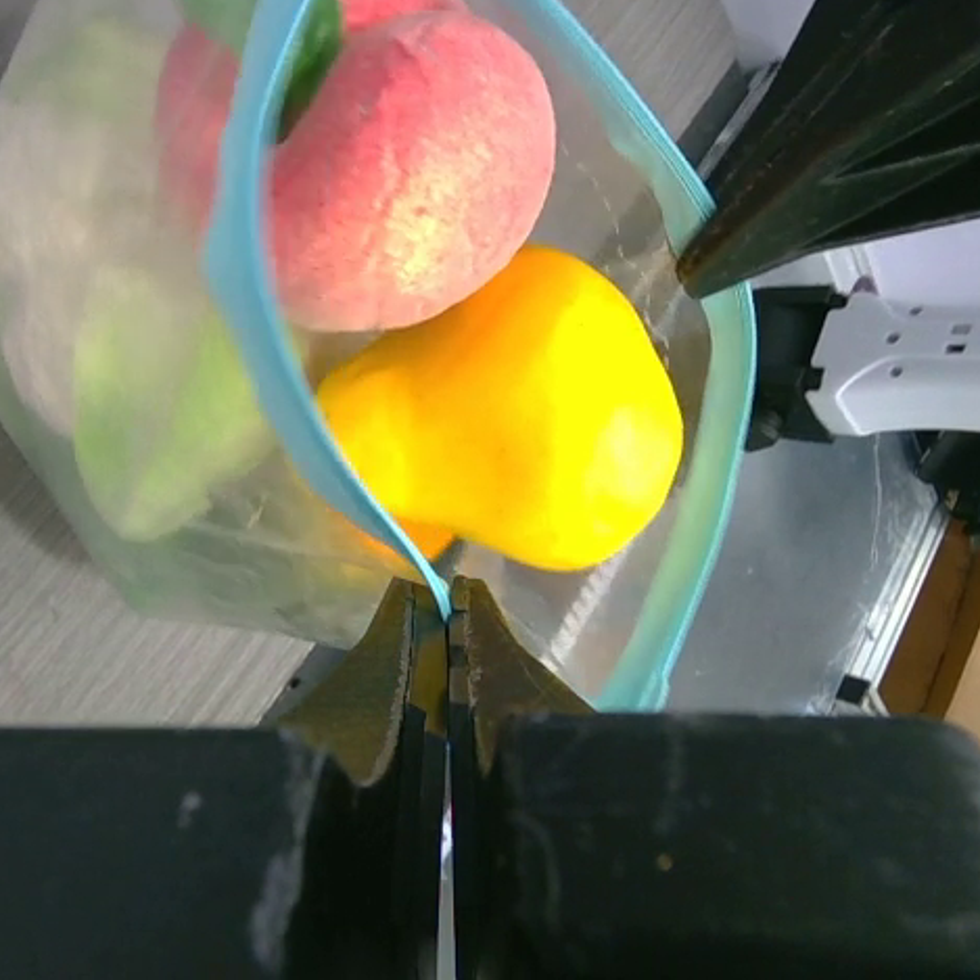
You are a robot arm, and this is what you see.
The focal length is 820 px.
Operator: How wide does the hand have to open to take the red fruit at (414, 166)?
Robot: 51 mm
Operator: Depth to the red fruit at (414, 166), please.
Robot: 134 mm
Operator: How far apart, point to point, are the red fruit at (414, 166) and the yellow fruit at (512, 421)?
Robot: 58 mm
